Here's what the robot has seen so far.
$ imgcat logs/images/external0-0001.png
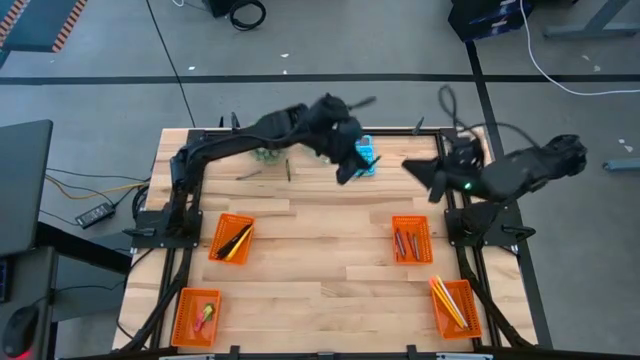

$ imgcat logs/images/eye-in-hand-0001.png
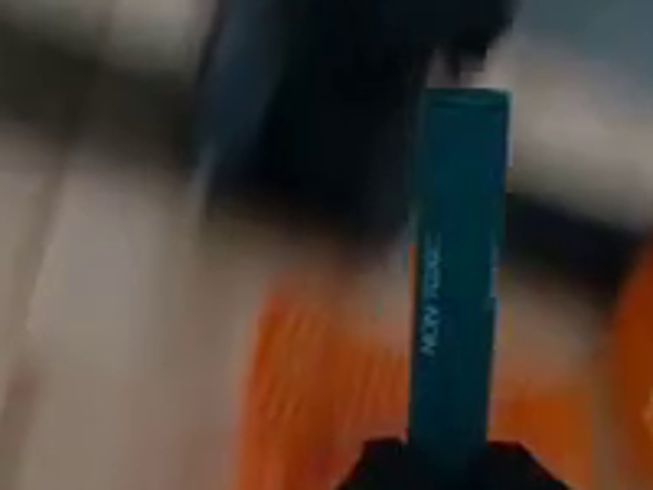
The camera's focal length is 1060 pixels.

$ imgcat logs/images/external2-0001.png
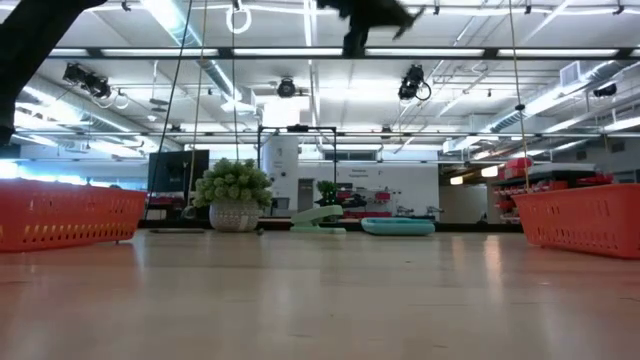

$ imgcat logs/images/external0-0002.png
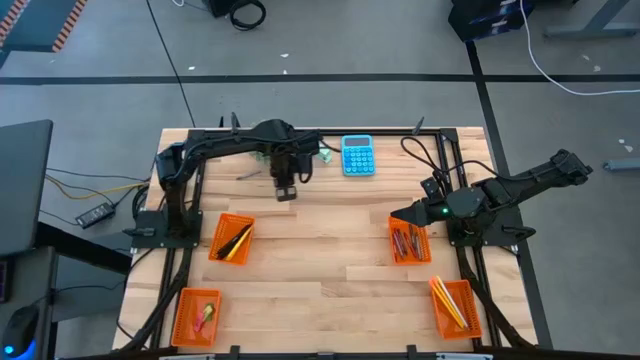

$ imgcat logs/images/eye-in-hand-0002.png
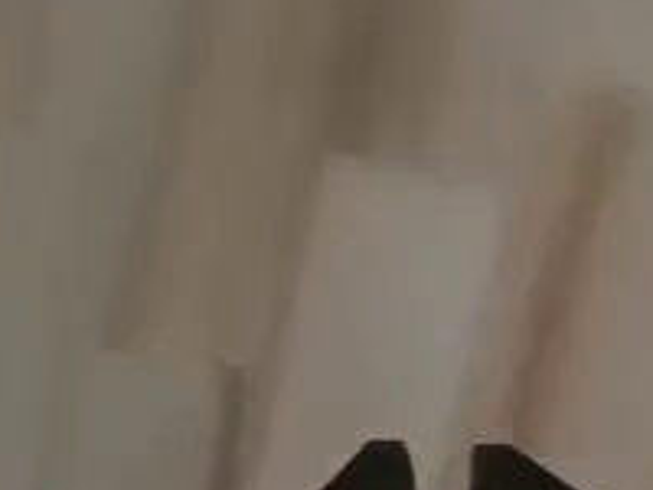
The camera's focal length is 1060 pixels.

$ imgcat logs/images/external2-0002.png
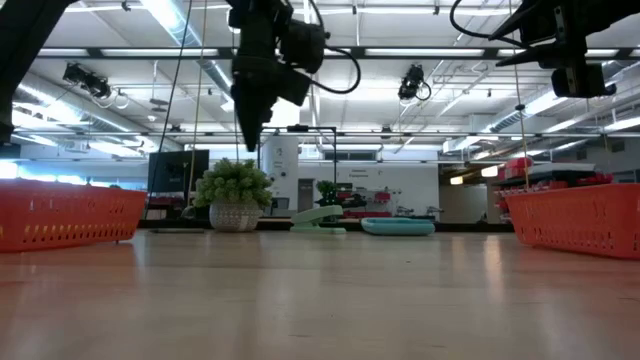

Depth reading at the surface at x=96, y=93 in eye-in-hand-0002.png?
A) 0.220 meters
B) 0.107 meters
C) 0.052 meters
A) 0.220 meters
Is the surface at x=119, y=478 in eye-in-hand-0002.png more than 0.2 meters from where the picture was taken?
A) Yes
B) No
A) Yes
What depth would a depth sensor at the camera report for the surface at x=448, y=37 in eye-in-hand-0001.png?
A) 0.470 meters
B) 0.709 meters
A) 0.470 meters
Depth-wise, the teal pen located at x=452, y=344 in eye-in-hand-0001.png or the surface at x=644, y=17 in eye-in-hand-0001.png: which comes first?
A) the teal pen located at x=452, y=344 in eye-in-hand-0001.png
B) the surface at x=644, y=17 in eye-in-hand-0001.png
A) the teal pen located at x=452, y=344 in eye-in-hand-0001.png
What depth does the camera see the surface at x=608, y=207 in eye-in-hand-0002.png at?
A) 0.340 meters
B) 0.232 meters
B) 0.232 meters
